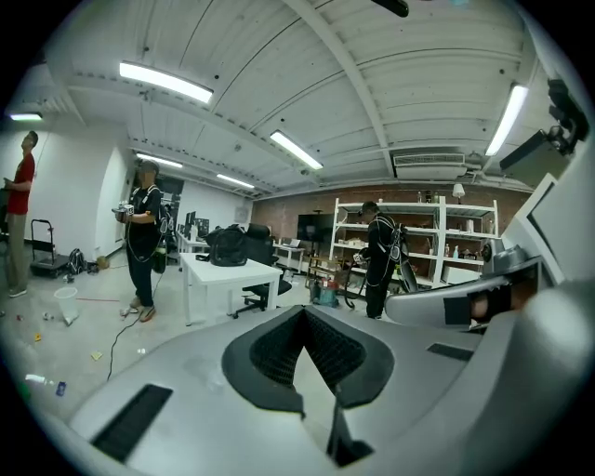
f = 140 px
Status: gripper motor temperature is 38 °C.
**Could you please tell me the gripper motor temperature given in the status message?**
The gripper motor temperature is 38 °C.

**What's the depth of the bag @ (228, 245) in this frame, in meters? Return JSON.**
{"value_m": 0.99}

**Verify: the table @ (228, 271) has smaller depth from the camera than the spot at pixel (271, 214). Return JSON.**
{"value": true}

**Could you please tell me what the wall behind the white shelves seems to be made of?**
It seems to be made of reddish-brown brick.

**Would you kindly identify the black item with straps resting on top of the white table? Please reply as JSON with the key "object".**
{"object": "backpack"}

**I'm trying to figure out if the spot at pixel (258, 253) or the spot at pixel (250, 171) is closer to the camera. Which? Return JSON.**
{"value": "spot at pixel (258, 253)"}

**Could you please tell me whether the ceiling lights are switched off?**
No, they are on.

